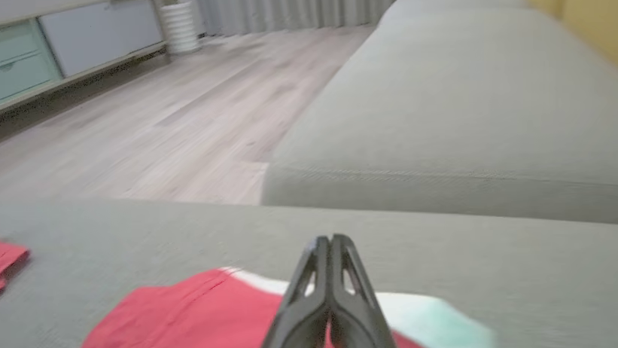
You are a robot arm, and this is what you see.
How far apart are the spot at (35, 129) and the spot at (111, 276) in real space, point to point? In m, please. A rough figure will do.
Estimated: 2.13 metres.
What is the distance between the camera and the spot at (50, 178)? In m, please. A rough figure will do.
1.40 metres from the camera.
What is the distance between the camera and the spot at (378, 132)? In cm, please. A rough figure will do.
Roughly 49 centimetres.
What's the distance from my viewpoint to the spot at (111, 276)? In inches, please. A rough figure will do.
Depth: 10 inches.
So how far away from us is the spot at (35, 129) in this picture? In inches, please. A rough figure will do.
Maybe 77 inches.
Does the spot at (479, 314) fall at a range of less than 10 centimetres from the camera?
No.
